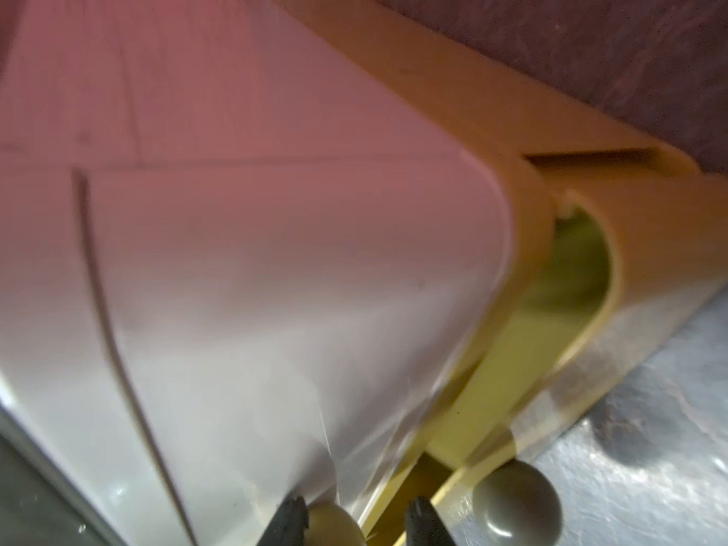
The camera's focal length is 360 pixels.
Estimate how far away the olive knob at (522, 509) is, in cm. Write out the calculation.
Physical size ≈ 2.7 cm
Edge pixels: (487, 536), (553, 487)
Size in the image = √((553 − 487)² + (536 − 487)²) = 82 px
Depth = focal length × physical size / size in the image = 360 × 2.7 / 82 = 11.9 cm
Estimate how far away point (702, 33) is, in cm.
8.9
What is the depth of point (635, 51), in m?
0.10
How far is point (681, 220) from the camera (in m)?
0.07
